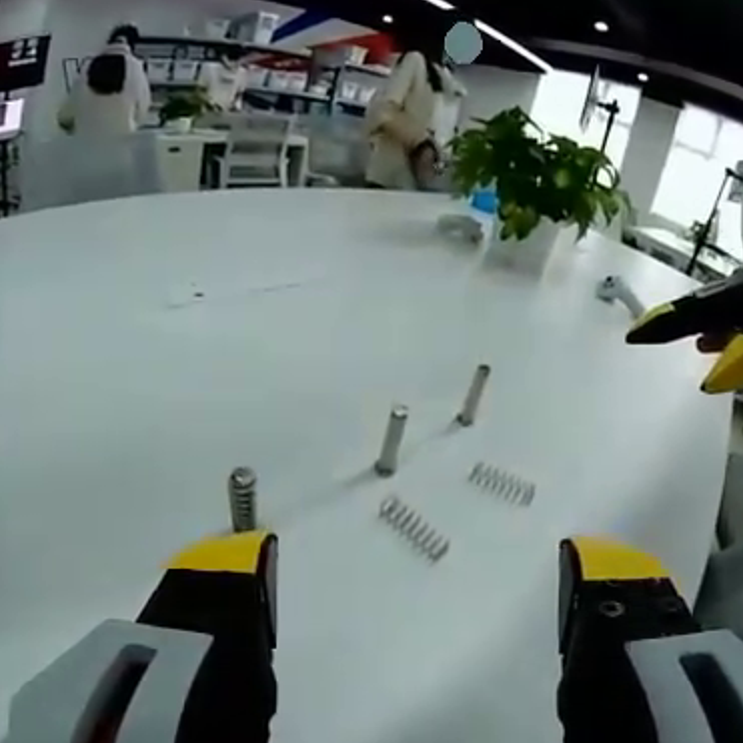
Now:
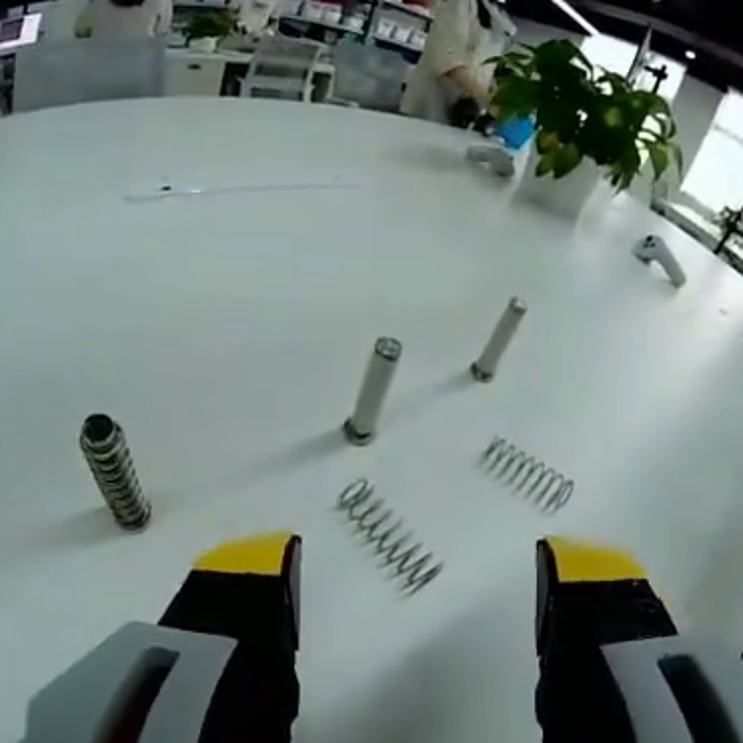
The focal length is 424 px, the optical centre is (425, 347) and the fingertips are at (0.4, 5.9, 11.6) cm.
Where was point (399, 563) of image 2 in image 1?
[422, 548]
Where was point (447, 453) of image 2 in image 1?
[446, 477]
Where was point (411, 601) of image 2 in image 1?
[433, 570]
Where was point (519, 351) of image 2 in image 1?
[493, 400]
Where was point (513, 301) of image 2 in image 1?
[481, 364]
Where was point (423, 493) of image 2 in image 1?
[433, 504]
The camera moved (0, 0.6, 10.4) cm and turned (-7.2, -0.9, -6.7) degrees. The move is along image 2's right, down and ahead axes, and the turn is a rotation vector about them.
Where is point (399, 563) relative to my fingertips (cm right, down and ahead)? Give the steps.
Match in image 1: (422, 548)
Lens distortion: noticeable, but triangulation still works here
With the camera's turn undone = (422, 548) rotated by (7.2, 0.9, 6.7) degrees = (409, 485)
Parallax in y = 485 - 563 = -78 px
Pixels from centre = 485 - 347 = 138 px
Depth = (focal length * move down - pixels from centre * move ahead) / parallax = (424 * 0.6 - 138 * 10.4) / (-78) = (254.4 - 1435.2) / (-78) = -1180.8 / (-78) = 15.1 cm
Right of the camera: about -1.0 cm
Down from the camera: about 8.5 cm
From the fingertips = (right, down, depth) - fingertips = (-1.0, 8.5, 15.1) - (0.4, 5.9, 11.6) = (-1.4, 2.6, 3.5) cm
Between the fingers? no
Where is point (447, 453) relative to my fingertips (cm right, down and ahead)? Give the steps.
Match in image 1: (446, 477)
Lens distortion: too large to triangulate
Estimated depth: about 21.5 cm
Right of the camera: about 1.2 cm
Down from the camera: about 5.5 cm
From the fingertips = (right, down, depth) - fingertips = (1.2, 5.5, 21.5) - (0.4, 5.9, 11.6) = (0.8, -0.4, 9.9) cm
Between the fingers? no
